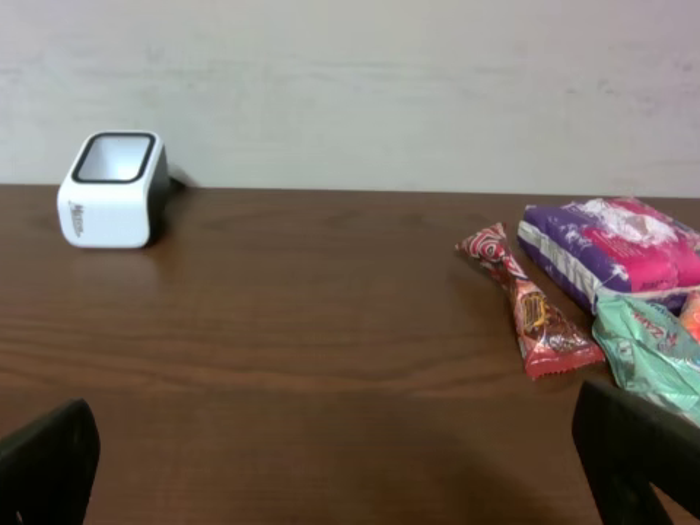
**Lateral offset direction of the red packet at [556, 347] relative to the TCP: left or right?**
right

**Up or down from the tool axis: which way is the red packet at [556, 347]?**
down

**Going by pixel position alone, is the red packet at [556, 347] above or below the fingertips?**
above

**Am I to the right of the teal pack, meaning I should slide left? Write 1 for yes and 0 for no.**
0

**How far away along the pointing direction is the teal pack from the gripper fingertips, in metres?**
0.171

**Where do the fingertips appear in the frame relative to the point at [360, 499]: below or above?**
above

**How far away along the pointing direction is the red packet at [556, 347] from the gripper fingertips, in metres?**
0.208

